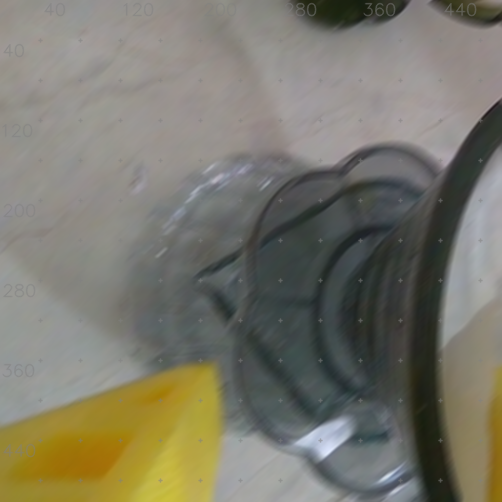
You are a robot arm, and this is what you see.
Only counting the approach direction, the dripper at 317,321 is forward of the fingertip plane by 5 cm.
